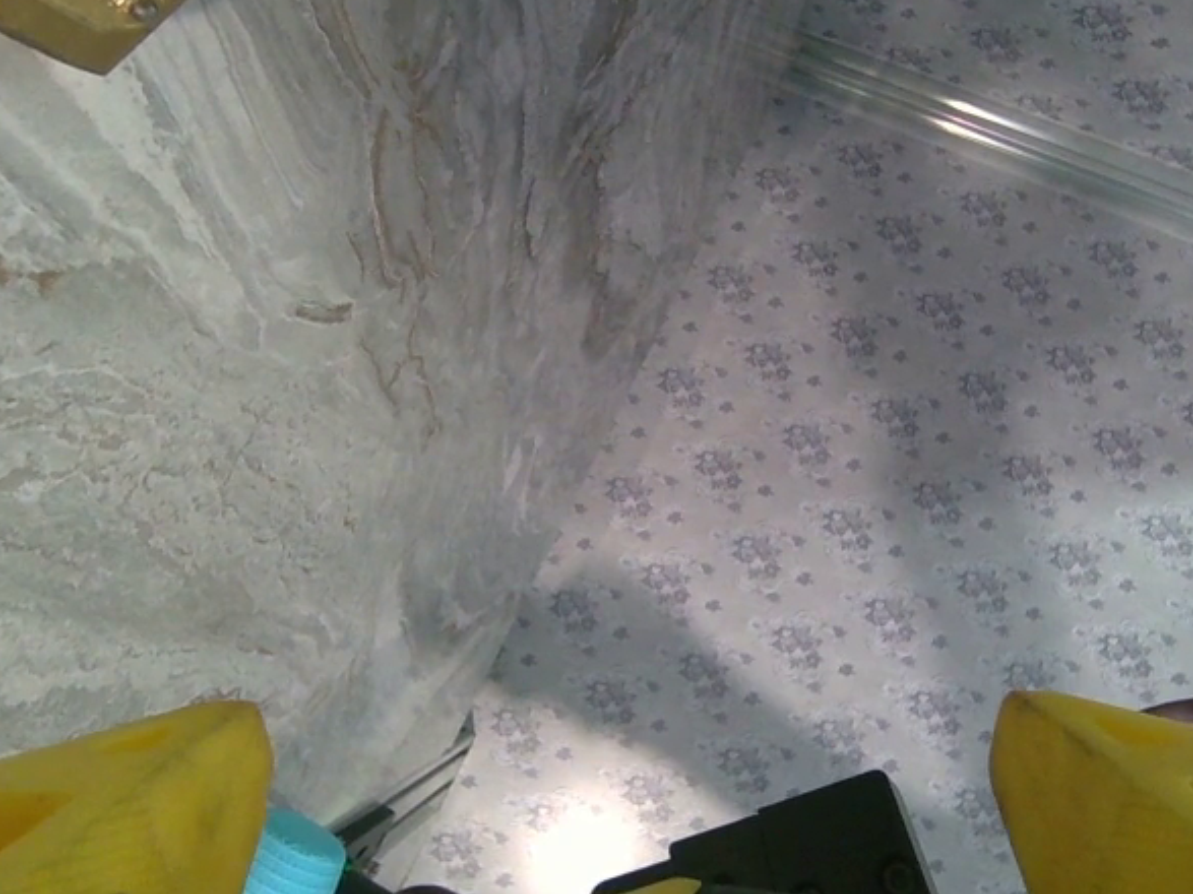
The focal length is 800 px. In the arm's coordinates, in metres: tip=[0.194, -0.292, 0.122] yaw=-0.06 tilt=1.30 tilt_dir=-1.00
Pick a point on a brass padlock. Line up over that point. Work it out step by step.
Brass padlock: at (82, 7)
Where the gripper would land: left of the image
Error right in the image ~ 0.049 m
Error up in the image ~ 0.021 m
Image right, in the arm's axes = (cos(yaw), sin(yaw)) = (cos(-0.06), sin(-0.06)) = (0.998, -0.060)
Image up, in the arm's axes = (-sin(yaw), cos(yaw)) = (0.060, 0.998)
Move = error right * image right + error up * image up = 0.049 * (0.998, -0.060) + 0.021 * (0.060, 0.998) = (0.050, 0.018) m
New position = tip + move = (0.194, -0.292) + (0.050, 0.018) = (0.244, -0.274) m
Distance to move = sqrt(0.050**2 + 0.018**2) = 0.053 m
Lined up before moving (within 0.02 m)? 0.053 >= 0.02, so no
